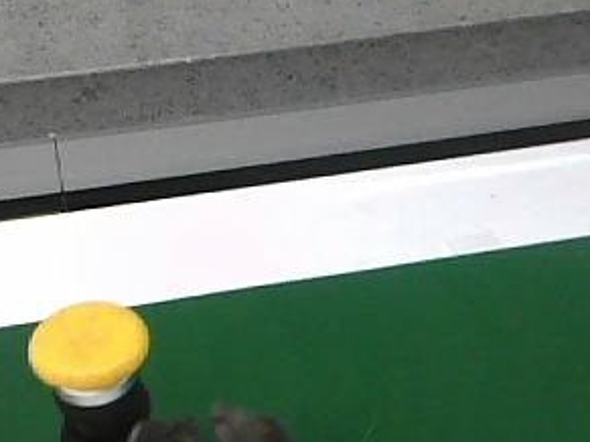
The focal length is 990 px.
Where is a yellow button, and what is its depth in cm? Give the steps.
Position in the image: (88, 345)
Edges: (29, 346), (149, 346)
Size in pixels = 149 - 29 = 120 px
Real size ≈ 3.8 cm
Depth = focal length · real size / size in pixels = 990 · 3.8 / 120 = 31.4 cm
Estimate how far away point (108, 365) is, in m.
0.304
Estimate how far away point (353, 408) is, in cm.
38.2
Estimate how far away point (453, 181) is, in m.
0.602
